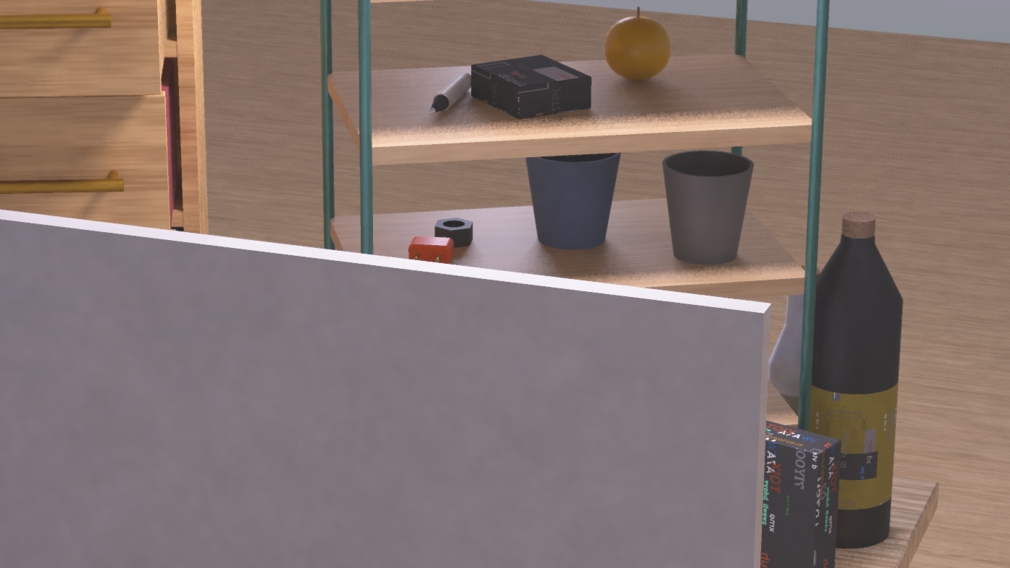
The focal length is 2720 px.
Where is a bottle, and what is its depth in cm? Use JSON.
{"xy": [858, 378], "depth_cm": 246.9}
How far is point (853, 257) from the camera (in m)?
2.456
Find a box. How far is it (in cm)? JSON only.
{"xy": [531, 86], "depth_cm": 232.2}
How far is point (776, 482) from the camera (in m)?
2.337
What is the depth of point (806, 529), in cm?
233.3
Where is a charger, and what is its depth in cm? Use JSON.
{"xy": [431, 249], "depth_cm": 238.2}
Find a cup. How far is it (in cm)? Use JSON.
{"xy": [706, 204], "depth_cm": 236.5}
